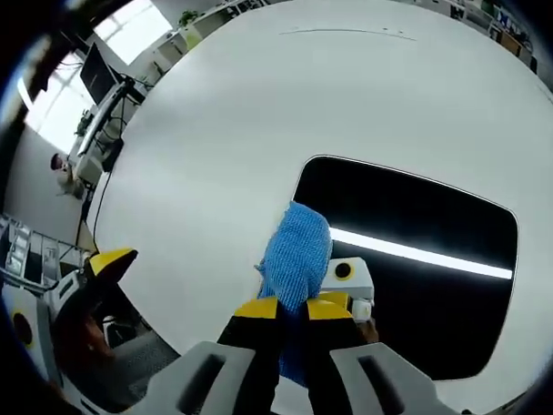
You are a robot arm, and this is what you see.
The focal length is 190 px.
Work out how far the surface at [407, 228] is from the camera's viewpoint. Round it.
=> 12 cm.
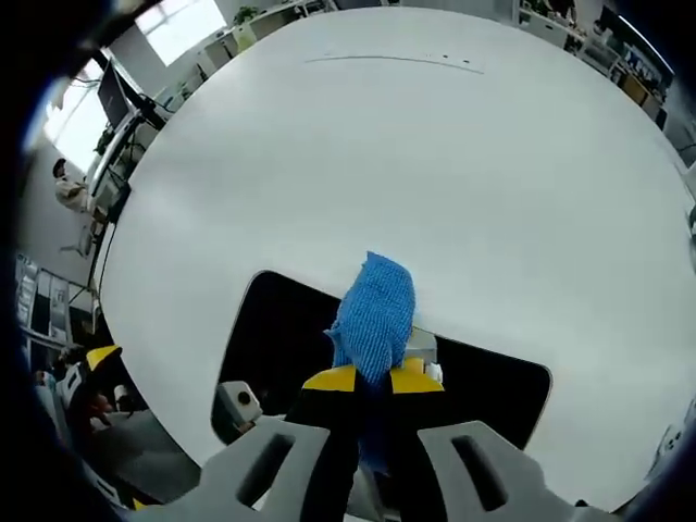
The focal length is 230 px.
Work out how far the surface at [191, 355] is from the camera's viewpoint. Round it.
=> 16 cm.
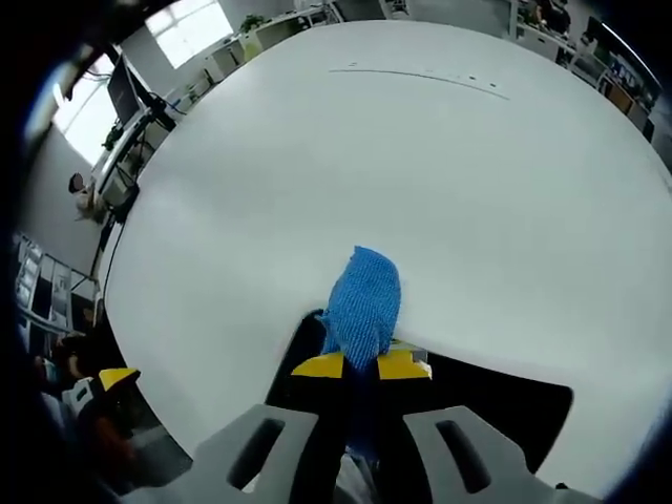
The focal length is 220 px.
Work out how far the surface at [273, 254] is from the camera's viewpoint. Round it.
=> 18 cm.
